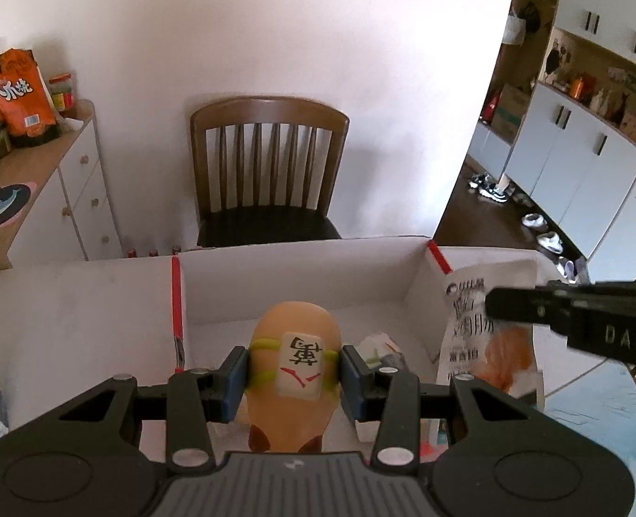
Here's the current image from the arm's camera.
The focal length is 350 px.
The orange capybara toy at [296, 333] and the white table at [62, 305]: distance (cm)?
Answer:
about 38.3 centimeters
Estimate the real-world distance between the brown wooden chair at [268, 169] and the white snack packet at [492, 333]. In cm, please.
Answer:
about 99.3 centimeters
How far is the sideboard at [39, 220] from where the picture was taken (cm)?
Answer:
about 49.4 centimeters
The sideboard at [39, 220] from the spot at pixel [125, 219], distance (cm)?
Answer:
about 58.2 centimeters
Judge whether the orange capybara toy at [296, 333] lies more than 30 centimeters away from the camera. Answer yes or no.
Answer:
no
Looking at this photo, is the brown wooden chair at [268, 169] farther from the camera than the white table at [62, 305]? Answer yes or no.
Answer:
yes
